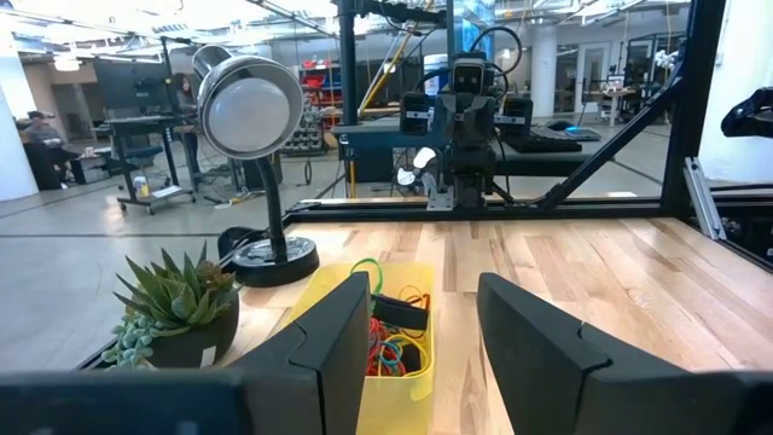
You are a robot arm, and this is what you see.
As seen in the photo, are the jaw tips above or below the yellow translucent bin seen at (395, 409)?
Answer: above
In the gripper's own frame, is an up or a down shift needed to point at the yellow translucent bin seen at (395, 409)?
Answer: down
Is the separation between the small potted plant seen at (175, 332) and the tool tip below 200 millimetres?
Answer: no
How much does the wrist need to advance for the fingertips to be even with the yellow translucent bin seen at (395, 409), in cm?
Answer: 11.1 centimetres
